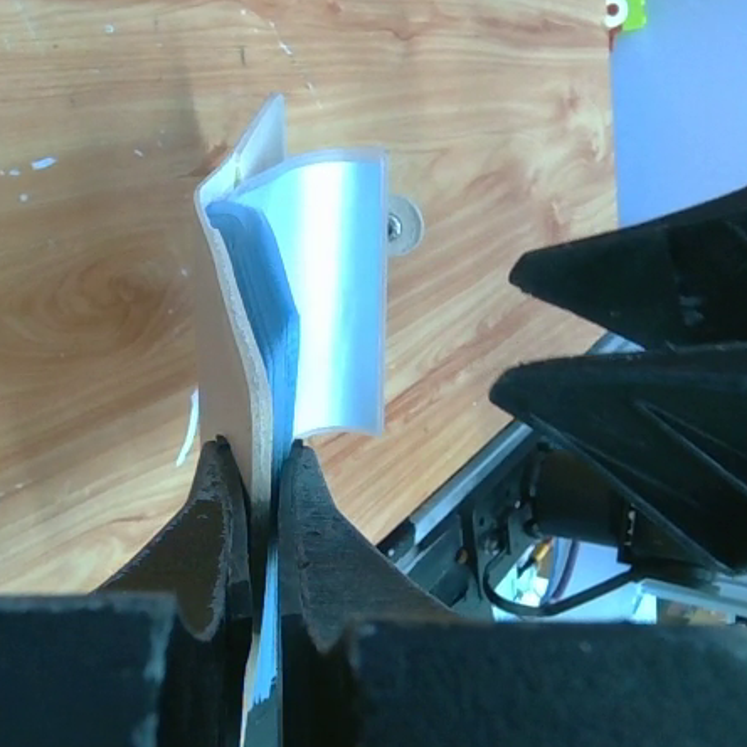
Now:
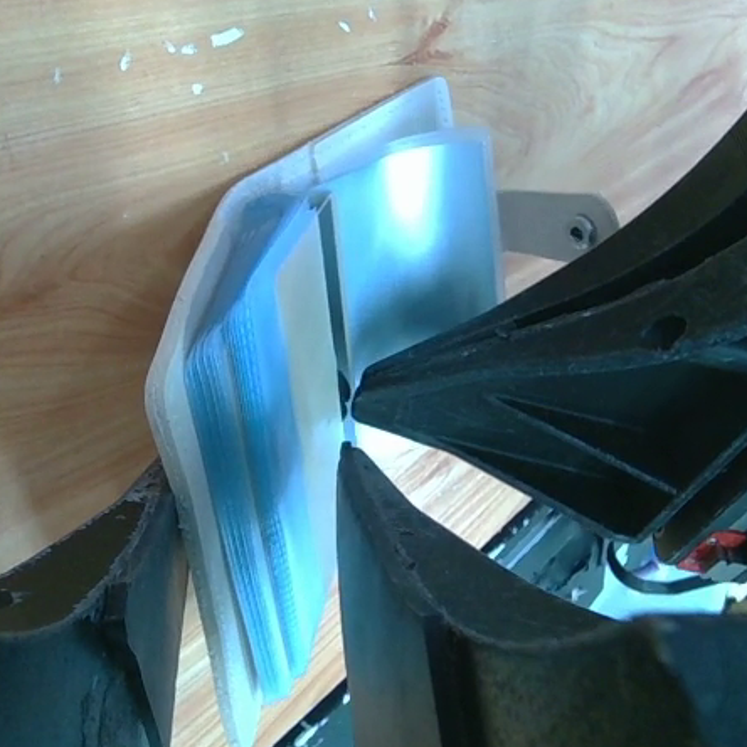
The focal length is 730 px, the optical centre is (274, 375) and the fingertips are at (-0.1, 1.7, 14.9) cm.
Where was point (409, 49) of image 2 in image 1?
[195, 166]
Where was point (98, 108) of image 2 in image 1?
out of view
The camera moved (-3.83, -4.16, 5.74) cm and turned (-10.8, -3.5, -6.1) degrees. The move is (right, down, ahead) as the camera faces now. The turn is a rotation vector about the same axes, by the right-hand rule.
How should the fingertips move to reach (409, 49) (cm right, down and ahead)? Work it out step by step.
Match in image 1: (195, 166)
Lens distortion: small
Corrected for the turn = (195, 166) rotated by (10.8, 3.5, 6.1) degrees = (268, 2)
Shift in x = 268 - 409 = -141 px
Pixels from centre = 268 - 274 = -6 px
Depth = (focal length * move right - pixels from centre * move ahead) / shift = (730 * (-3.83) - (-6) * 5.74) / (-141) = (-2795.9 - (-34.44)) / (-141) = -2761.46 / (-141) = 19.6 cm
Right of the camera = (x - centre x) * depth / focal length = (409 - 274) * 19.6 / 730 = 3.6 cm
Down from the camera = (y - centre y) * depth / focal length = (49 - 375) * 19.6 / 730 = -8.8 cm
Offset = (right, down, depth) - fingertips = (3.6, -8.8, 19.6) - (-0.1, 1.7, 14.9) = (3.7, -10.5, 4.7) cm
Between the fingers? no
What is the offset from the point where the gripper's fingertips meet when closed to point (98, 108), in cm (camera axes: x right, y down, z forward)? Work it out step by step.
Match in image 1: out of view, so can't triangulate
Estimated depth ~ 13.7 cm
Right of the camera = (x - centre x) * depth / focal length = (98 - 274) * 13.7 / 730 = -3.3 cm
Down from the camera = (y - centre y) * depth / focal length = (108 - 375) * 13.7 / 730 = -5.0 cm
Offset = (right, down, depth) - fingertips = (-3.3, -5.0, 13.7) - (-0.1, 1.7, 14.9) = (-3.2, -6.7, -1.2) cm
Between the fingers? no
